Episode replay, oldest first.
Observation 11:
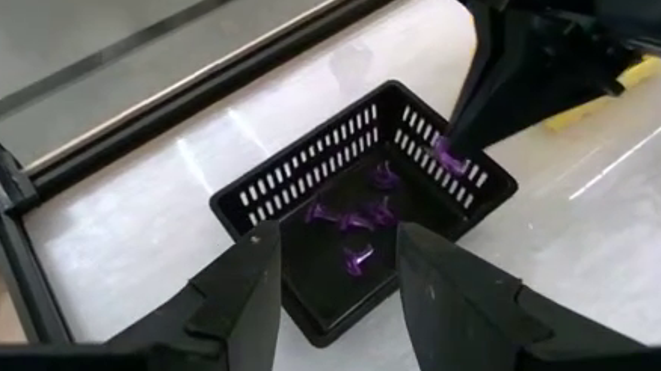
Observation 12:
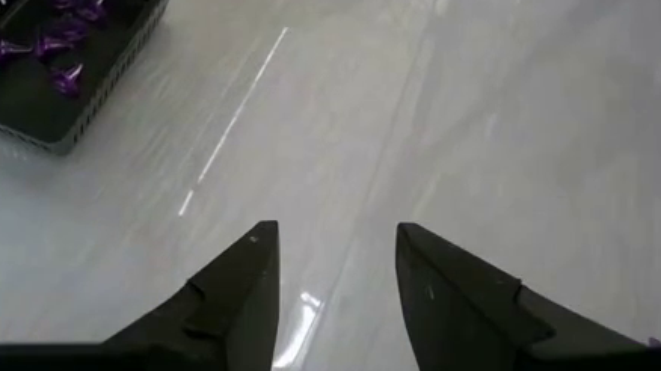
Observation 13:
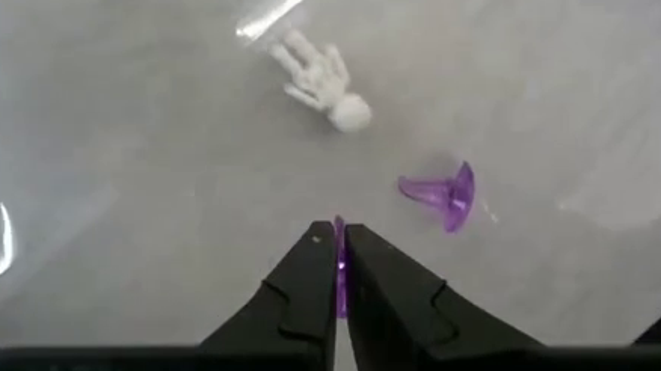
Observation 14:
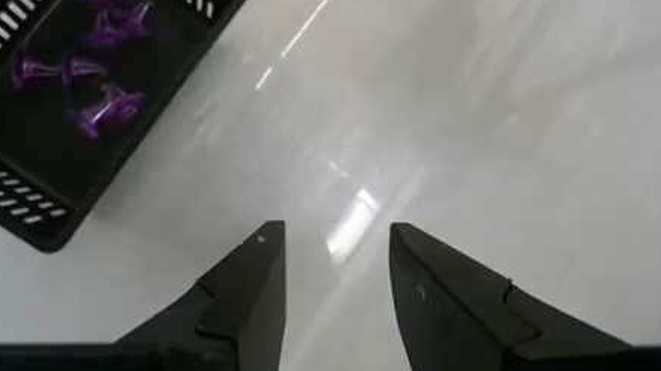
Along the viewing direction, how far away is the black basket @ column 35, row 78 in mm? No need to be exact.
~249 millimetres.
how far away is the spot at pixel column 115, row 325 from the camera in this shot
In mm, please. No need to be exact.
~254 millimetres.
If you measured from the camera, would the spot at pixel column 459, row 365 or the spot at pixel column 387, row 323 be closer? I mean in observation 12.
The spot at pixel column 459, row 365.
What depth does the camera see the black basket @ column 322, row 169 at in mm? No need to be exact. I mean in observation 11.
~348 millimetres.
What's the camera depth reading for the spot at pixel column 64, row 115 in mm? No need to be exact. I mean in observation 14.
~251 millimetres.
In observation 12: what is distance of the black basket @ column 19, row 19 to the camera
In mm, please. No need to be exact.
~295 millimetres.
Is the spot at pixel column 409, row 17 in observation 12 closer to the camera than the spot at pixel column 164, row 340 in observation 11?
Nope.
